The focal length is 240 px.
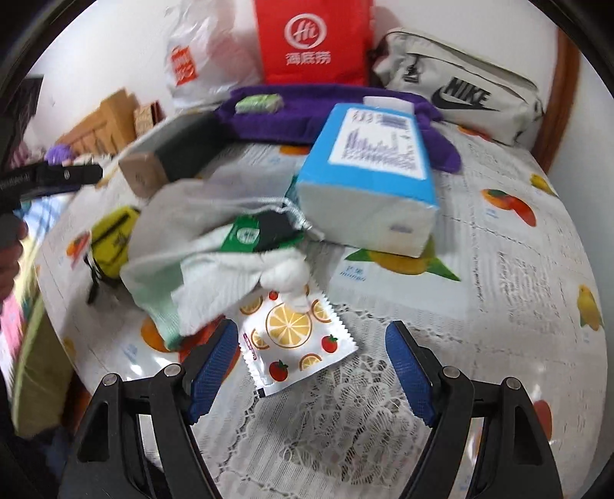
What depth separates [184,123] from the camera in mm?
219

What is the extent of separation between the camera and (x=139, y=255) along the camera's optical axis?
0.140 m

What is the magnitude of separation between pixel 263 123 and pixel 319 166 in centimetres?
16.9

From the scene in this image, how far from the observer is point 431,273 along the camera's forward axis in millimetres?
156

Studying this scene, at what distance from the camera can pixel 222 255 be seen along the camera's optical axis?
0.469 feet

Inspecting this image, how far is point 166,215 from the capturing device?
154mm

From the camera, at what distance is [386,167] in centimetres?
13.8

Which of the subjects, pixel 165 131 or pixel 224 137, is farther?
pixel 224 137

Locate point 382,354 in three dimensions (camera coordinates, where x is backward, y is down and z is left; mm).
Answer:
(-126, 55, -41)

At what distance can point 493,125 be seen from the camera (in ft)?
0.974

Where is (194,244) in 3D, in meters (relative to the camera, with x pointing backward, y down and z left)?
(-0.151, -0.012, 0.082)

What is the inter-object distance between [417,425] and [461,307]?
84 mm

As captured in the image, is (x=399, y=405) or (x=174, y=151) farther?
(x=174, y=151)

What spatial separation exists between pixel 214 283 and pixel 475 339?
0.172 m

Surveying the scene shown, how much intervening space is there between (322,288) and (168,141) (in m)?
0.220

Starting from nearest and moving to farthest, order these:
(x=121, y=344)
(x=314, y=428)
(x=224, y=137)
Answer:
(x=314, y=428), (x=121, y=344), (x=224, y=137)

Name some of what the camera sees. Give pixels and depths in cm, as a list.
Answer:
- blue tissue pack (368,184): 13.0 cm
- white drawstring pouch (199,215): 16.1 cm
- flat fruit-print sachet (293,342): 13.0 cm
- crumpled white cloth (230,284): 13.6 cm

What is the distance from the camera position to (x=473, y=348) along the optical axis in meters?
0.120
